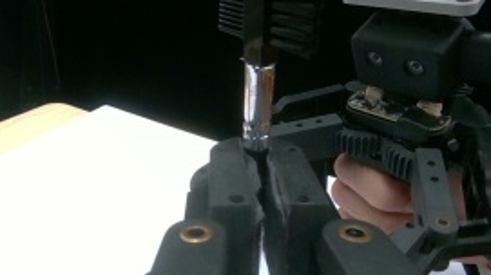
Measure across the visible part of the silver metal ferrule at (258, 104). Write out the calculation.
Actual size ≈ 2.1 cm
Endpoints: (257, 151), (260, 67)
Size in the image = √((260 − 257)² + (151 − 67)²) = 84 px
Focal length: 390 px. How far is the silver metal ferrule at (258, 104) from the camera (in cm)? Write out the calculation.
Distance from the camera = focal length × actual size / size in the image = 390 × 2.1 / 84 = 9.8 cm
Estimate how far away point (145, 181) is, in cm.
42.9
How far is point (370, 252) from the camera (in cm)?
6.5
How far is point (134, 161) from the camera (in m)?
0.46
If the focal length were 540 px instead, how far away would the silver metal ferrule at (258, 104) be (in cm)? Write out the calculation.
Distance from the camera = focal length × actual size / size in the image = 540 × 2.1 / 84 = 13.5 cm
